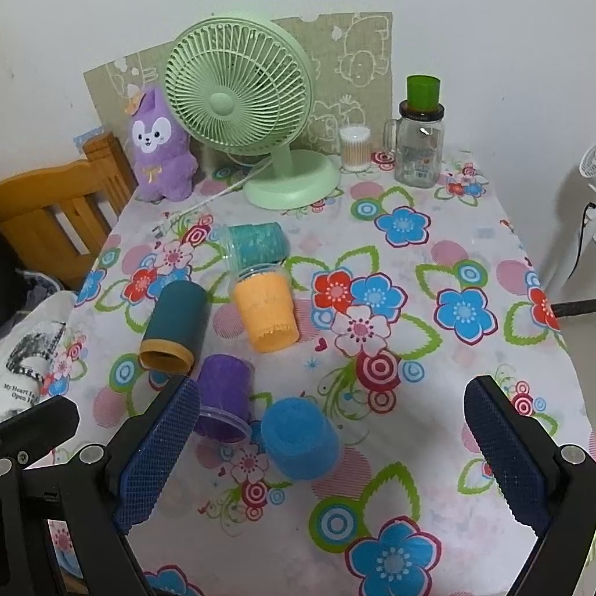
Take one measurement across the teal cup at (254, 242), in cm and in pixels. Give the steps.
Actual size ~ 8.6 cm
Edges: (222, 250), (285, 235)
Size in pixels = sqrt((285 - 222)**2 + (250 - 235)**2) = 65 px
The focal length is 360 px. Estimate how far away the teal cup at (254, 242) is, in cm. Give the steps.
Distance from the camera = focal length * actual size / size in pixels = 360 * 8.6 / 65 = 47.6 cm
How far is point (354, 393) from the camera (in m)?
0.37
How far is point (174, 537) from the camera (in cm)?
26.8
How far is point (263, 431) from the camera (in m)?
0.27
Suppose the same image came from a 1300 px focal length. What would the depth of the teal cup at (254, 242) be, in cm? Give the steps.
Distance from the camera = focal length * actual size / size in pixels = 1300 * 8.6 / 65 = 172.0 cm
